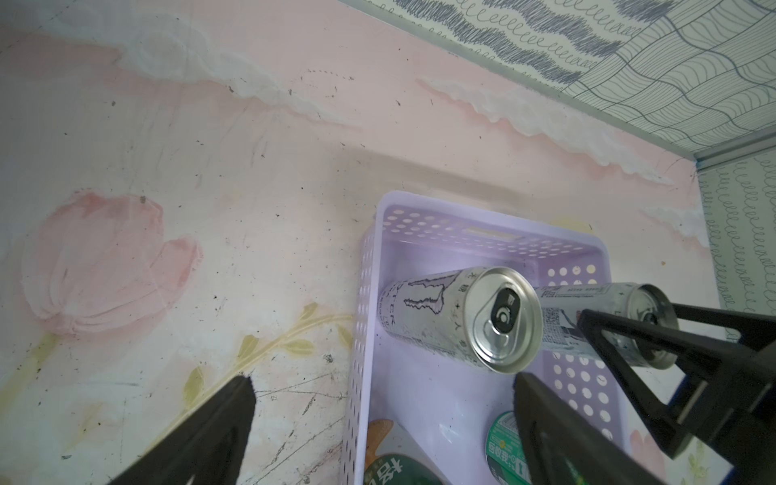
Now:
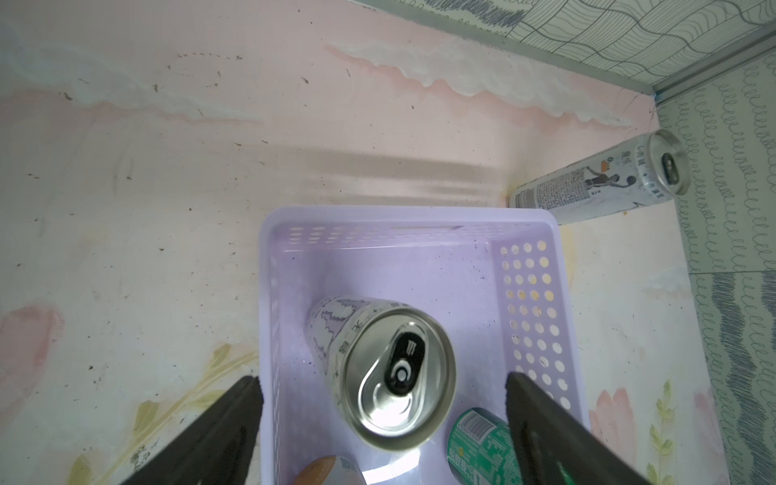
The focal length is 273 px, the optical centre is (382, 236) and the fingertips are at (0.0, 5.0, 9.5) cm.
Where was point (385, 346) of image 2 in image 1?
[492, 294]
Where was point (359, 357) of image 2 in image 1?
[474, 296]
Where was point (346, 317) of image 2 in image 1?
[454, 274]
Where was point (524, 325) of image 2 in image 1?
[568, 357]
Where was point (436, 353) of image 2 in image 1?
[526, 315]
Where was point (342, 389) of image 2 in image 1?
[462, 317]
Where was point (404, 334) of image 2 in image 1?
[506, 289]
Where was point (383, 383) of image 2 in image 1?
[490, 320]
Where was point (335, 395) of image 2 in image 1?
[453, 323]
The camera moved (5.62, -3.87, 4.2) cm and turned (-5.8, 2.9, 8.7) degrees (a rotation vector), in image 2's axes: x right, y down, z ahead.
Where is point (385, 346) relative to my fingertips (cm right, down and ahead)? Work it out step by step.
Match in image 1: (492, 294)
Lens distortion: small
Without the rotation = (492, 294) rotated by (5.8, -2.9, -8.7) degrees = (480, 249)
Parallax in y = 249 - 346 = -97 px
Pixels from centre = 249 - 236 = 13 px
Depth = (focal length * move down - pixels from centre * move ahead) / parallax = (273 * (-3.87) - 13 * 4.2) / (-97) = (-1056.51 - 54.6) / (-97) = -1111.11 / (-97) = 11.5 cm
Right of the camera: about 0.1 cm
Down from the camera: about 4.3 cm
Offset = (right, down, depth) - fingertips = (0.1, 4.3, 11.5) - (0.0, 5.0, 9.5) = (0.1, -0.7, 2.0) cm
Is that point where the fingertips would close? no
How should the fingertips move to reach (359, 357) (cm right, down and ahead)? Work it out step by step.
Match in image 1: (474, 296)
Lens distortion: small
Without the rotation = (474, 296) rotated by (5.8, -2.9, -8.7) degrees = (463, 254)
Parallax in x = 463 - 359 = 104 px
Pixels from centre = 463 - 382 = 81 px
Depth = (focal length * move right - pixels from centre * move ahead) / parallax = (273 * 5.62 - 81 * 4.2) / 104 = (1534.26 - 340.2) / 104 = 1194.06 / 104 = 11.5 cm
Right of the camera: about -1.0 cm
Down from the camera: about 4.7 cm
Offset = (right, down, depth) - fingertips = (-1.0, 4.7, 11.5) - (0.0, 5.0, 9.5) = (-1.0, -0.3, 2.0) cm
Is that point where the fingertips would close? no
